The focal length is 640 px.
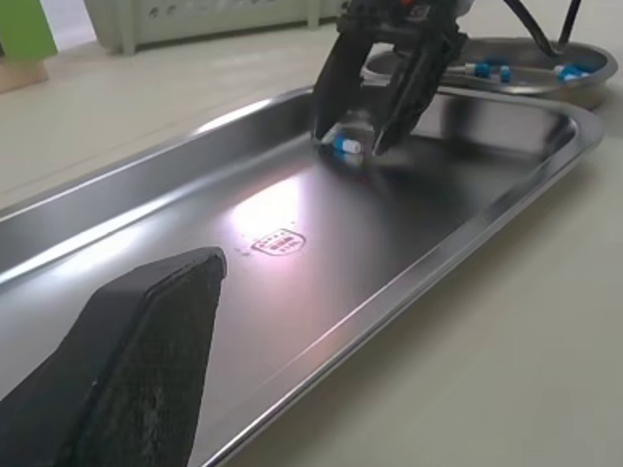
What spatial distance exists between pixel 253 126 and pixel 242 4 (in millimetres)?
345

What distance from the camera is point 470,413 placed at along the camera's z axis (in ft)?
0.592

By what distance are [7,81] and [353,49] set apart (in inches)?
16.47

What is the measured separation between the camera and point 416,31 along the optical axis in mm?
329

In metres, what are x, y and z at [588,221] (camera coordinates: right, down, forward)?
(0.118, -0.005, 0.257)

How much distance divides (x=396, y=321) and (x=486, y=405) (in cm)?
5.0

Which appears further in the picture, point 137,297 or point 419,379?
point 419,379

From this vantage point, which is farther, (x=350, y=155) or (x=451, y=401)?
(x=350, y=155)

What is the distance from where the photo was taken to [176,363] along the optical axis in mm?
83

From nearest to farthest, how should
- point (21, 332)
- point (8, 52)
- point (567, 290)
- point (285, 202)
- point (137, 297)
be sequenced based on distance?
point (137, 297) < point (567, 290) < point (21, 332) < point (285, 202) < point (8, 52)

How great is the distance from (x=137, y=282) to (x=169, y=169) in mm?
288

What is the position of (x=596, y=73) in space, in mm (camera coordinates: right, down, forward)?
(173, -97, 362)

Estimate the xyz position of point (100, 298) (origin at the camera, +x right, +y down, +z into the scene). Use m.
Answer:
(-0.025, 0.008, 0.080)

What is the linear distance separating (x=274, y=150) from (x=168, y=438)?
0.325 meters

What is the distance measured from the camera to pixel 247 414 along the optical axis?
17.5 centimetres

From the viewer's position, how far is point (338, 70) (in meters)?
0.374

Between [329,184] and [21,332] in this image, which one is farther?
[329,184]

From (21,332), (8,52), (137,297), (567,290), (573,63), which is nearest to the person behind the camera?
(137,297)

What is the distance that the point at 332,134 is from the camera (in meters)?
0.387

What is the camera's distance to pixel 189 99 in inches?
20.44

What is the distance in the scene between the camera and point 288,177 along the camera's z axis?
35.5 centimetres

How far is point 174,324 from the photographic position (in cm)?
8.3
